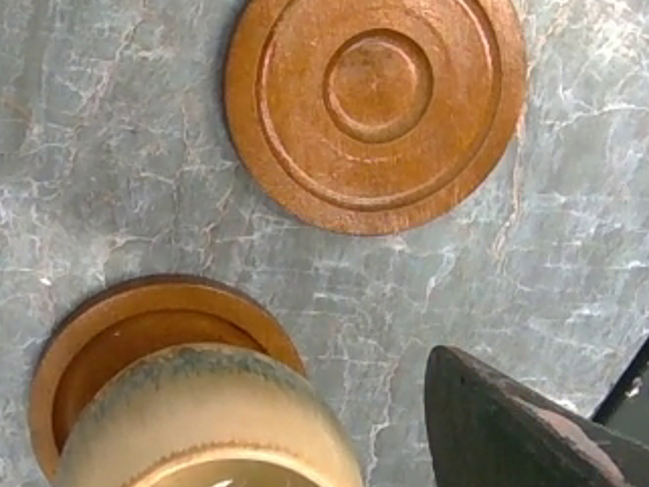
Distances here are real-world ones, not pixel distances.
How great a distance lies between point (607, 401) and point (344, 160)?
0.545 ft

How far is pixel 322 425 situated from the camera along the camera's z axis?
0.906ft

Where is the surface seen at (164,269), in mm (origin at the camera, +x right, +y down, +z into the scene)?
(-61, 10, 327)

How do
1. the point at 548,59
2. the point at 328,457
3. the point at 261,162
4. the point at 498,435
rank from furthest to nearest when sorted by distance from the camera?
the point at 548,59 → the point at 261,162 → the point at 328,457 → the point at 498,435

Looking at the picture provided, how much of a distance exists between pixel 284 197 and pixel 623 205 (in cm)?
14.0

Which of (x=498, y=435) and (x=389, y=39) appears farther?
(x=389, y=39)

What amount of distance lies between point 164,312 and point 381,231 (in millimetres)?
86

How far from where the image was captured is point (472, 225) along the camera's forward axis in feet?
1.16

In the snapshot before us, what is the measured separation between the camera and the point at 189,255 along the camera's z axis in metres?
0.33

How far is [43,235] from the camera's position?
1.025 ft

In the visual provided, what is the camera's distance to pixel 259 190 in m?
0.33

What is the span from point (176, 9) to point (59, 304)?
0.384 feet

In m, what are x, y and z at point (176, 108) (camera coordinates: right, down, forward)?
(-0.054, -0.049, 0.312)

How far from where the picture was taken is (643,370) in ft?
1.29

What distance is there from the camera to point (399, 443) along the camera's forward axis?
1.227 feet

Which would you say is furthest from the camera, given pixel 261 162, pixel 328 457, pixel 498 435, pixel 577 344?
pixel 577 344

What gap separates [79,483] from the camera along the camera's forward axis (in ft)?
0.85

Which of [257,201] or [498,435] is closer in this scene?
[498,435]

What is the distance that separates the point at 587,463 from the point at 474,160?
24.6 centimetres

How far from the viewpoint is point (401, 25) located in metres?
0.32

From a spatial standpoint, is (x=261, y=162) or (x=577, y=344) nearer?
(x=261, y=162)

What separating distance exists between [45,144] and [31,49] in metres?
0.03

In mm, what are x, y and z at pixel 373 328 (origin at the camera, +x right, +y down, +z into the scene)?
(18, 34, 356)
